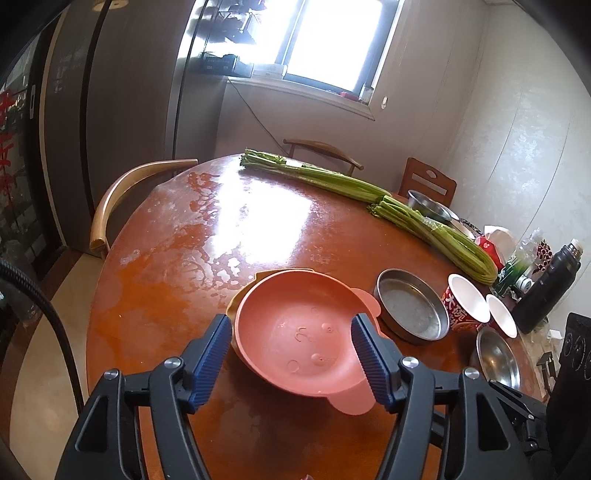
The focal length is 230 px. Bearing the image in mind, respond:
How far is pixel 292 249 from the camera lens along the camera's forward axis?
34.1 cm

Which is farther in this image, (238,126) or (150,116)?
(238,126)

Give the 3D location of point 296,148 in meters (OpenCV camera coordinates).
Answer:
(0.018, -0.673, 1.276)

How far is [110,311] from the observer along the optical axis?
0.176 meters

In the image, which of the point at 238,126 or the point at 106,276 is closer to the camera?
the point at 106,276

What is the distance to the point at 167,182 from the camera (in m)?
0.396

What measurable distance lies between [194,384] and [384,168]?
156.9cm

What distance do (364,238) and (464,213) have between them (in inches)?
44.92

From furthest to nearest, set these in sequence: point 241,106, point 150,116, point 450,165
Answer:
point 450,165, point 241,106, point 150,116

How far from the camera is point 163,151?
2.145 ft

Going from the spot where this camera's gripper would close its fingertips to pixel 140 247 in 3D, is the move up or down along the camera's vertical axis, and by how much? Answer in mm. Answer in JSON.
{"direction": "up", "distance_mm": 49}

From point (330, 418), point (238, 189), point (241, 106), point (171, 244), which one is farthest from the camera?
point (241, 106)

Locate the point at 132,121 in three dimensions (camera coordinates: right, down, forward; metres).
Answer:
(-0.587, -0.500, 0.557)

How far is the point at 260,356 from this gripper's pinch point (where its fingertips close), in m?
0.069

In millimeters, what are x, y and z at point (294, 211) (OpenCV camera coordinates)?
(3, -91, 436)

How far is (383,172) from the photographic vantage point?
4.470ft

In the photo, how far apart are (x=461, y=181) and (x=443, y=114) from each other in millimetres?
488

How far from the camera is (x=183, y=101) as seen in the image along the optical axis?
2.061 ft

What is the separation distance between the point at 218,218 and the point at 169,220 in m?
0.080

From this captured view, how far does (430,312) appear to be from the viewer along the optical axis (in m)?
0.313

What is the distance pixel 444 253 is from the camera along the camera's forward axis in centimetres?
48.4

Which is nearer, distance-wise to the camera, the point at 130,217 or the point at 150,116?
the point at 130,217

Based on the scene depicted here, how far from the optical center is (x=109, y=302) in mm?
182

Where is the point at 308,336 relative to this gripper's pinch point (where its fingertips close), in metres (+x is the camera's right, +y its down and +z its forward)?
(0.015, 0.042, 0.081)

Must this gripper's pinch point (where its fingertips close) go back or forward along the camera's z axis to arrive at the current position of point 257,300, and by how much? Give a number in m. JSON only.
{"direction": "forward", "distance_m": 0.081}

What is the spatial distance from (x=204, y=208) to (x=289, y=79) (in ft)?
4.052

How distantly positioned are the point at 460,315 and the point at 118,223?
1258 mm
